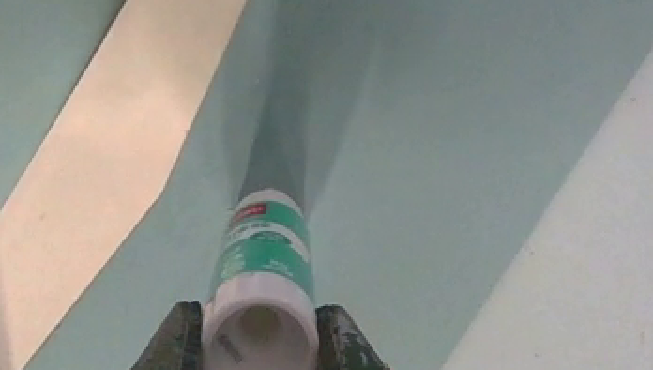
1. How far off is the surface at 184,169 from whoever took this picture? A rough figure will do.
roughly 190 mm
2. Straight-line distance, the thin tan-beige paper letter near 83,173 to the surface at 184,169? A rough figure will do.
roughly 24 mm
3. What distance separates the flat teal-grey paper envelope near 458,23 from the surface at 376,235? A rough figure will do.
roughly 53 mm
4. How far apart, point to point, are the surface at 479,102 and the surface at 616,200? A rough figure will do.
roughly 40 mm
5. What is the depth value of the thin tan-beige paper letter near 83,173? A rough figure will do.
roughly 189 mm
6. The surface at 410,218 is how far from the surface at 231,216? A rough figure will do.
roughly 42 mm
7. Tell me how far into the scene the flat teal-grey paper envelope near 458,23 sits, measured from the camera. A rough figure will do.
roughly 192 mm
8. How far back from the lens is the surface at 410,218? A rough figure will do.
roughly 193 mm
